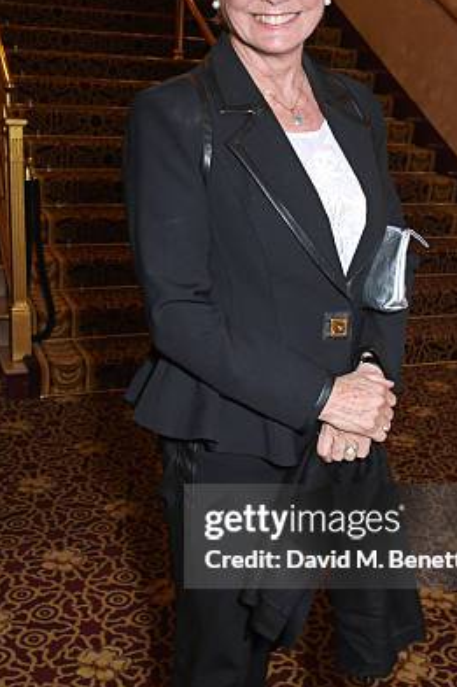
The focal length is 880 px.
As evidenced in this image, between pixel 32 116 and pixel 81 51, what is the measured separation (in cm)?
113

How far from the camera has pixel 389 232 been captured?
1.46 m

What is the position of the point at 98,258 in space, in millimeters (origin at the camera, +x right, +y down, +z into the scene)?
(-698, -458, 4805)

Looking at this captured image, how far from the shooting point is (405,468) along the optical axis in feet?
12.1

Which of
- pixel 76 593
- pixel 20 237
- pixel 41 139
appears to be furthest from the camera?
pixel 41 139

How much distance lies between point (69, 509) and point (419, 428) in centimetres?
169

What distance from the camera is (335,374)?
1427 millimetres

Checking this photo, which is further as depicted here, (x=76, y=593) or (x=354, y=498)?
(x=76, y=593)

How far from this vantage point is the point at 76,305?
15.0 feet

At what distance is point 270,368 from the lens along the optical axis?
129 cm

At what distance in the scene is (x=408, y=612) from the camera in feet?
5.18

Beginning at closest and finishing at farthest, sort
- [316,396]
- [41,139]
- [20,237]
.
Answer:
1. [316,396]
2. [20,237]
3. [41,139]

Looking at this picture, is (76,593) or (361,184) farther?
(76,593)

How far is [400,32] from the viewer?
6.70m

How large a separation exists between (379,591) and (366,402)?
0.38m

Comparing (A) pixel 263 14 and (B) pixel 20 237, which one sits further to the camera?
(B) pixel 20 237

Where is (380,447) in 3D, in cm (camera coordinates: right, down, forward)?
(27, 18, 154)

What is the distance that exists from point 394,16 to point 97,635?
18.3ft

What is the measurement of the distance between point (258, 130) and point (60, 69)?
16.8 ft

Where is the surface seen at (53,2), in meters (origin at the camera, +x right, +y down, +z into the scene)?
(-1.32, -2.57, 6.77)

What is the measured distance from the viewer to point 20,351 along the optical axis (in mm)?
4322

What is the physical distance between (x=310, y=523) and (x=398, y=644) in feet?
1.06

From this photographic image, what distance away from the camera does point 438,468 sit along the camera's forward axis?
370 cm
